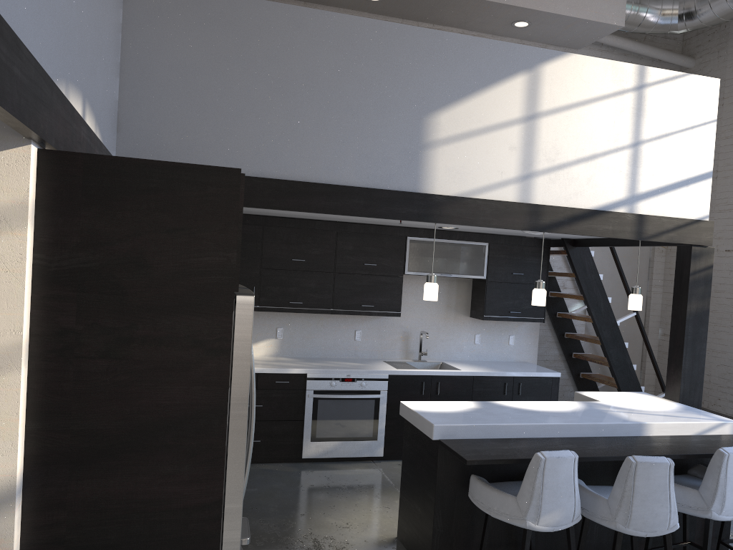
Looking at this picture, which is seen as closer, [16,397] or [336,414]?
[16,397]

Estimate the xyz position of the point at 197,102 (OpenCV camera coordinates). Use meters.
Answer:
(-1.03, -1.12, 3.89)

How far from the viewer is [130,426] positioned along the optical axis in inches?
80.6

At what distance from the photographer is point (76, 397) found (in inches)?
78.8

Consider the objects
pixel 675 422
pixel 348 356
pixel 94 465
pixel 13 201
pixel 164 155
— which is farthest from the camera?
pixel 348 356

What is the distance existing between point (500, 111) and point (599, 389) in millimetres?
4859

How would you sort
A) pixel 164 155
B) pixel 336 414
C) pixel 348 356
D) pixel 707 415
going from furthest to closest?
1. pixel 348 356
2. pixel 336 414
3. pixel 707 415
4. pixel 164 155

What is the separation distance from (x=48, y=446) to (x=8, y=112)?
105 cm

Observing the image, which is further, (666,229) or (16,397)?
(666,229)

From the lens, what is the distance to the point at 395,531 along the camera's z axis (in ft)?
14.9

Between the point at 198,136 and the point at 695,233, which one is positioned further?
the point at 695,233

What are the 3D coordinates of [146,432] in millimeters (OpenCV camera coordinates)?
(-715, 481, 2063)

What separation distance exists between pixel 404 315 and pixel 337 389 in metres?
1.29

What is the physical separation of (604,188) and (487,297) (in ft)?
7.26

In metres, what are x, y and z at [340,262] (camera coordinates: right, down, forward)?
(-0.26, -0.22, 6.23)

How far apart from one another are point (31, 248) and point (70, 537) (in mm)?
921

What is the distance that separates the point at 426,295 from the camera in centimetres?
444

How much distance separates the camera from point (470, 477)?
378cm

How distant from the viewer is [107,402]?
203cm

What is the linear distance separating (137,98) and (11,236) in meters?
2.19

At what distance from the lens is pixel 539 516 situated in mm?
3396

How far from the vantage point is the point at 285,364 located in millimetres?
5994

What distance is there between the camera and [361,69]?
13.6 feet
